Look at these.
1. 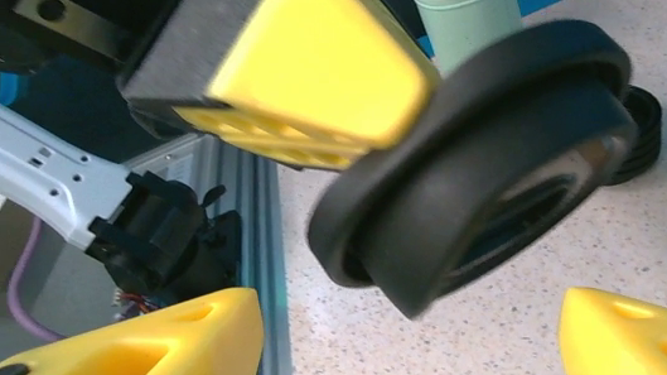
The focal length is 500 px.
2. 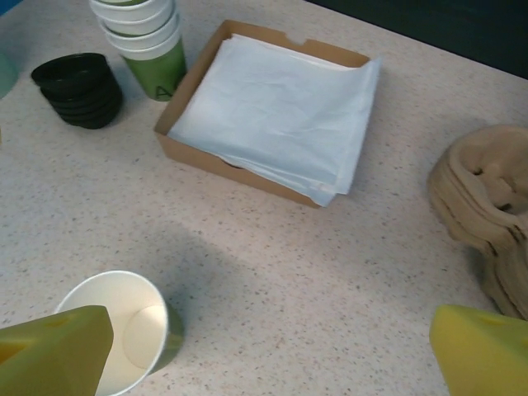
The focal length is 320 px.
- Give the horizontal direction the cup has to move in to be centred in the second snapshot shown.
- right
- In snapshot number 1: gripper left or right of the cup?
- left
